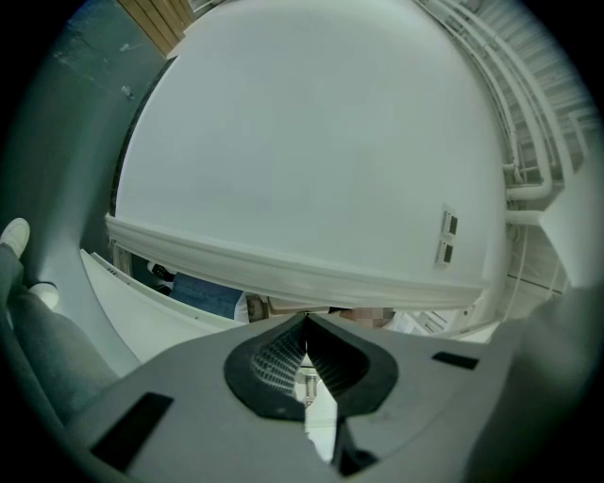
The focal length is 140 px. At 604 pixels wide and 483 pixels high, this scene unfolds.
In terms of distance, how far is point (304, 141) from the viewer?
1.177ft

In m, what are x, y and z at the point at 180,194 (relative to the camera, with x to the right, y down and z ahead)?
(-0.389, -0.151, 0.358)

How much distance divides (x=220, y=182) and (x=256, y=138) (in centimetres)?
16.7

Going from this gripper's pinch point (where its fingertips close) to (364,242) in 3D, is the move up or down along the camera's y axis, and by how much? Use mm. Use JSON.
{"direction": "up", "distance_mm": 51}

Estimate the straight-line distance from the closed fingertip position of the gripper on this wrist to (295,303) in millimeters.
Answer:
296

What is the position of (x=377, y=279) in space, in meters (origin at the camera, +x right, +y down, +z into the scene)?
(0.227, 0.115, 0.399)

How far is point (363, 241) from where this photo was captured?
1.311 ft

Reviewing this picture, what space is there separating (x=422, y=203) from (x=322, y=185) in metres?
0.36

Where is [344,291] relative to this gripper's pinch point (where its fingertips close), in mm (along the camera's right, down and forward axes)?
(112, 92, 283)

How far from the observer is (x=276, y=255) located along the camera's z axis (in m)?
0.38

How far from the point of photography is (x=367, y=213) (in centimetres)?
39.1

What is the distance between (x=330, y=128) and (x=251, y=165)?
259 mm

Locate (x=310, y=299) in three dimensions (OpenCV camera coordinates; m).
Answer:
(0.021, 0.162, 0.385)

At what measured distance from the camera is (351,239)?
39.7 centimetres

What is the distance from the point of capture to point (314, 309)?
1.262ft

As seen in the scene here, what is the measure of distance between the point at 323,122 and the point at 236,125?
0.872 ft

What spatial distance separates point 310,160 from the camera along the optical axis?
0.37 m

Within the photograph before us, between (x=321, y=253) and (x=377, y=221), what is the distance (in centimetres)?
19.6

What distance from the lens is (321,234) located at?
391mm

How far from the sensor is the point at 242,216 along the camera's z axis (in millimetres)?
376

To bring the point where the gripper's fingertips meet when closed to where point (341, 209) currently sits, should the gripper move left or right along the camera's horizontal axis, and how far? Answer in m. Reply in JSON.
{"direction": "right", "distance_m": 0.097}

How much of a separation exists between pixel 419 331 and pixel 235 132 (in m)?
0.96
